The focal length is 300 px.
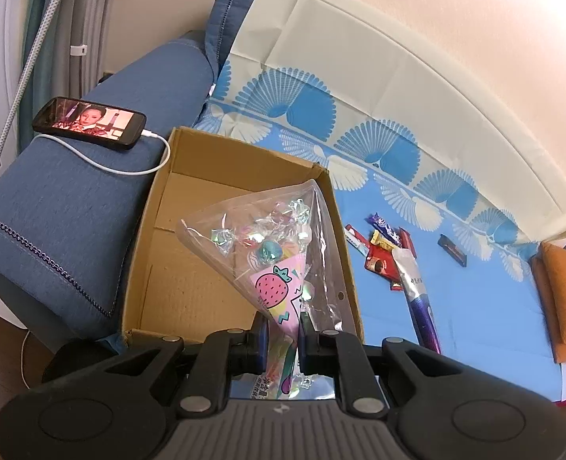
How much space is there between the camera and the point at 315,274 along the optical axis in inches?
5.91

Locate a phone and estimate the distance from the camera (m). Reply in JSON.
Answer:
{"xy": [90, 123], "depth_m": 0.306}

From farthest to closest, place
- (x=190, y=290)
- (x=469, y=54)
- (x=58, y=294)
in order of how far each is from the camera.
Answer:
(x=469, y=54) → (x=190, y=290) → (x=58, y=294)

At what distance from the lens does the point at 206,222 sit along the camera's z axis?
0.497ft

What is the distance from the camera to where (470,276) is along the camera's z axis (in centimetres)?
74.6

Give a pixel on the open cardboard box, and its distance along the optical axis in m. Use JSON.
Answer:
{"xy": [165, 204], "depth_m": 0.456}

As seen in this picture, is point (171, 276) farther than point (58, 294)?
Yes

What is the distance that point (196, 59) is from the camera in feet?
1.89

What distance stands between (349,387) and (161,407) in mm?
45

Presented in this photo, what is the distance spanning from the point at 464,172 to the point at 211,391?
3.230 ft

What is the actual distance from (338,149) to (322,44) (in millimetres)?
294

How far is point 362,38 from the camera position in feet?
1.95

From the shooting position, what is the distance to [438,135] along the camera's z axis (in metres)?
0.74

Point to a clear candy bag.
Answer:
[268, 251]

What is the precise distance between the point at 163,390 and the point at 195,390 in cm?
1.4

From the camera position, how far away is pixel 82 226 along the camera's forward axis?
262 mm

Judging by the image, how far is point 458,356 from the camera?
546mm

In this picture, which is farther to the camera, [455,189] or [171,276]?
[455,189]

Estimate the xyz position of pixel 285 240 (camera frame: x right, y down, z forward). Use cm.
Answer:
(0.1, 0.5, 15.0)

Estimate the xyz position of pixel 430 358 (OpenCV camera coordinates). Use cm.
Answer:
(4.6, 3.9, 7.7)
